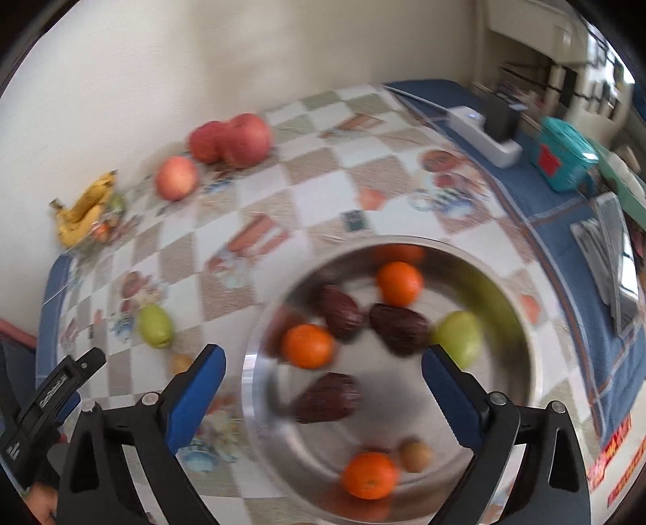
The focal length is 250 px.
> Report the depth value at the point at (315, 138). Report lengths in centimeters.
32.7 centimeters.
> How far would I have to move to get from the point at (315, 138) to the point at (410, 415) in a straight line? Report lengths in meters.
0.363 meters.
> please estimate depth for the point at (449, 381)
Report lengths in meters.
0.081 meters.
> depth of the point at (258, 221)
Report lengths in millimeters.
268 millimeters.
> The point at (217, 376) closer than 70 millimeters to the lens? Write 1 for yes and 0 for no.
0
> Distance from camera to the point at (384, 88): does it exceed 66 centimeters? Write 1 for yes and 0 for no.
0
